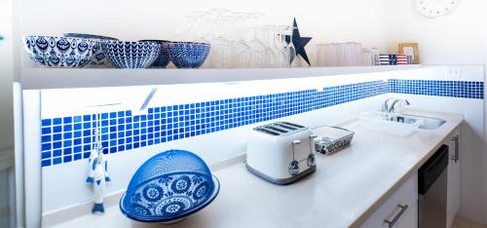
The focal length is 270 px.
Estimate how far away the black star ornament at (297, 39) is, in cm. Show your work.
Endpoints: (293, 17), (292, 61)
Physical span ≈ 25.8 cm
Span in pixels = √((293 - 292)² + (61 - 17)²) = 44 px
Depth = focal length · physical span / span in pixels = 270 · 25.8 / 44 = 158.3 cm
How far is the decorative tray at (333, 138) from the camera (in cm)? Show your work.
Endpoints: (313, 133), (354, 133)
Physical span ≈ 25.3 cm
Span in pixels = 354 - 313 = 41 px
Depth = focal length · physical span / span in pixels = 270 · 25.3 / 41 = 166.6 cm
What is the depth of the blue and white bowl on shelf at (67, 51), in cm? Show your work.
Endpoints: (25, 48), (101, 51)
Physical span ≈ 19.2 cm
Span in pixels = √((101 - 25)² + (51 - 48)²) = 76 px
Depth = focal length · physical span / span in pixels = 270 · 19.2 / 76 = 68.2 cm
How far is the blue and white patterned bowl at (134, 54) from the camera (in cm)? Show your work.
Endpoints: (103, 51), (159, 53)
Physical span ≈ 15.8 cm
Span in pixels = √((159 - 103)² + (53 - 51)²) = 56 px
Depth = focal length · physical span / span in pixels = 270 · 15.8 / 56 = 76.2 cm
